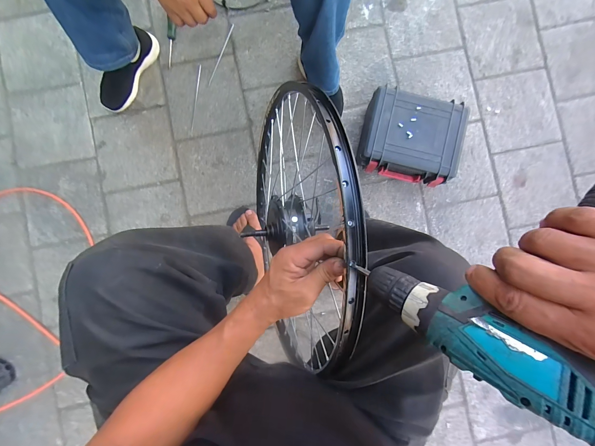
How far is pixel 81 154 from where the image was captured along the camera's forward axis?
2.633 feet

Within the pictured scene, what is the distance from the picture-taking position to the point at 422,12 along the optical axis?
35.77 inches

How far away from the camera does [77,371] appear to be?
34.4 cm

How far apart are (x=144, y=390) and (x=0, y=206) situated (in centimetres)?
85.0

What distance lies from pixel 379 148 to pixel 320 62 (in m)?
0.261

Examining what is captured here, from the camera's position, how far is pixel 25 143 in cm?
80.1

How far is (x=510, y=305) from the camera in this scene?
18.2cm

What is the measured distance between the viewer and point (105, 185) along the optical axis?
2.642 feet

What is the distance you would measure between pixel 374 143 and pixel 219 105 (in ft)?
1.635

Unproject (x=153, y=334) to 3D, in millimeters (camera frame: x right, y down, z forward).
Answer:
(-195, 151, 357)

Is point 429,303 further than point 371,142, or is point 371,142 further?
point 371,142

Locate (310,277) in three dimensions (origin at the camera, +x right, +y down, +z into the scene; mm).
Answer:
(16, 66, 320)

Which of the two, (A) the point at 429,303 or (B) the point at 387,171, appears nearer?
(A) the point at 429,303

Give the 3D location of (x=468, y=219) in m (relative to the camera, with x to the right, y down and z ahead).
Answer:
(0.528, -0.011, 0.814)

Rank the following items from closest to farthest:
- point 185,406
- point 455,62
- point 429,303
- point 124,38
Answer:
point 429,303
point 185,406
point 124,38
point 455,62

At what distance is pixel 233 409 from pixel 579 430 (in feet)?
0.921

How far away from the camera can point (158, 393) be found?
0.298m

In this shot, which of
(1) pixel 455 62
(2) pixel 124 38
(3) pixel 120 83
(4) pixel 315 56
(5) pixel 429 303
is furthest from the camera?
(1) pixel 455 62

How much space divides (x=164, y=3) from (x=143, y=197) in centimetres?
51.0

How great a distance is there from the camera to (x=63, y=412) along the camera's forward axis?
782mm

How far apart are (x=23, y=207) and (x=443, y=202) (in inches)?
49.44

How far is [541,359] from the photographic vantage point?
0.168 m

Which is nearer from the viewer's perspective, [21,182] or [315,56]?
[315,56]
